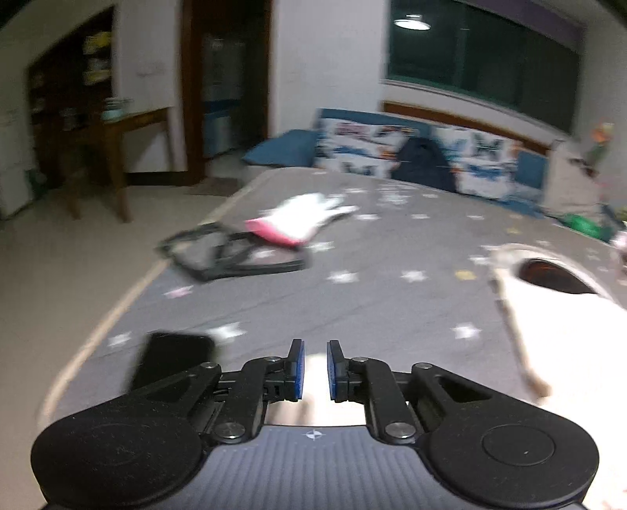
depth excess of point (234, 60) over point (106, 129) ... 1.3 metres.
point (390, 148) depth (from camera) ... 1.6 metres.
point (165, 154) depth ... 2.3 metres.
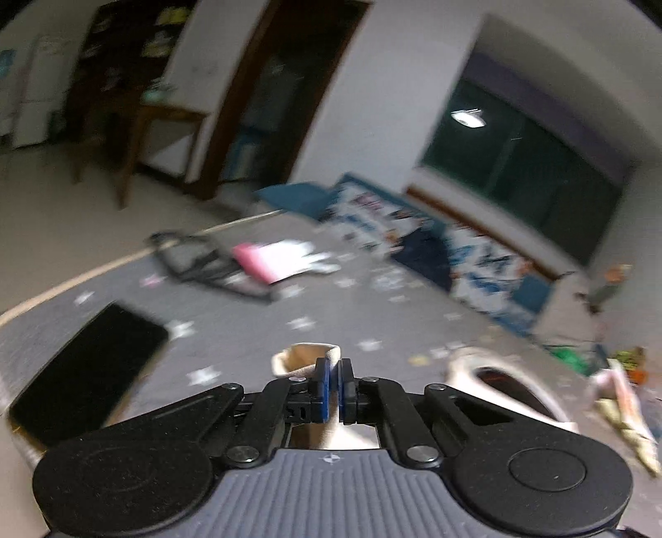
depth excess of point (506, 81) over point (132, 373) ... 1.8 metres.
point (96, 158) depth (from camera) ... 2.3 metres.
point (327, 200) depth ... 1.8 metres.
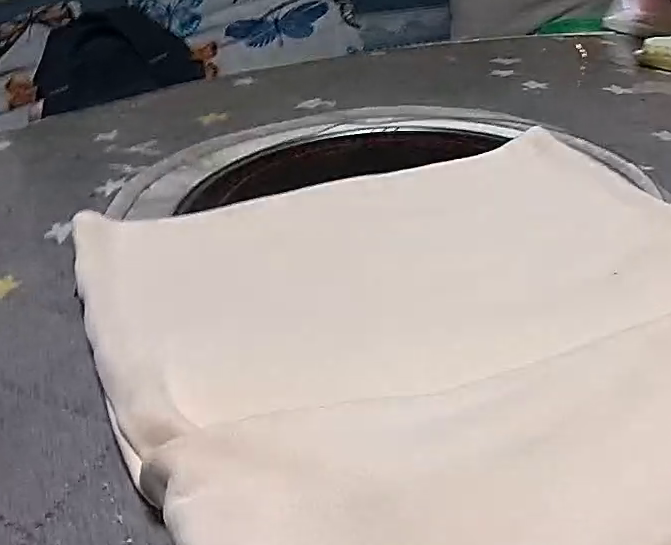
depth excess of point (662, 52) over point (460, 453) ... 0.4 metres.
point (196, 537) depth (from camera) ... 0.2 metres.
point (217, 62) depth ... 1.8 metres.
